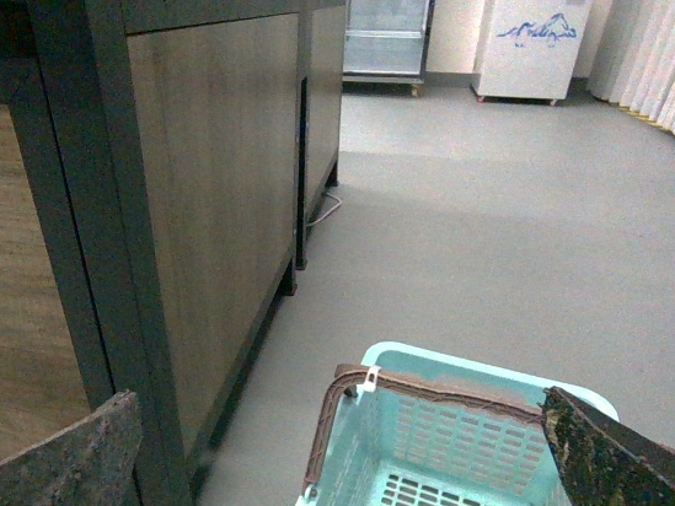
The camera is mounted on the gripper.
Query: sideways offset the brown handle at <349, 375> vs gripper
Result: right: 0.049 m
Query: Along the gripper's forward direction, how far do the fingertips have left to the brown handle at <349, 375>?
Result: 0.276 m
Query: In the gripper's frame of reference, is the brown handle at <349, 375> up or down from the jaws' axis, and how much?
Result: down: 0.213 m
